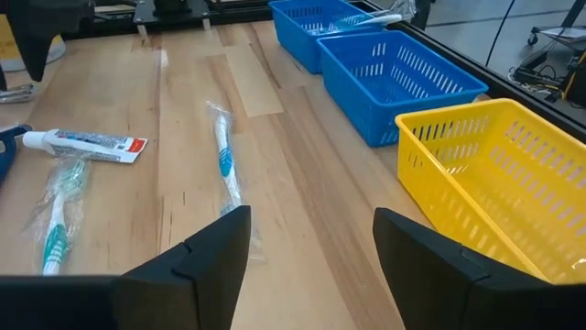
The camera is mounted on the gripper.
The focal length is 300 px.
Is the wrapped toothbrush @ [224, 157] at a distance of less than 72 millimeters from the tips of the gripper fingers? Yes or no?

No

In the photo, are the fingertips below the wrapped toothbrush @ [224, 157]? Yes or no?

Yes

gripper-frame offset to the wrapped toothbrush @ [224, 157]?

67 millimeters left, 28 millimeters down, 150 millimeters forward

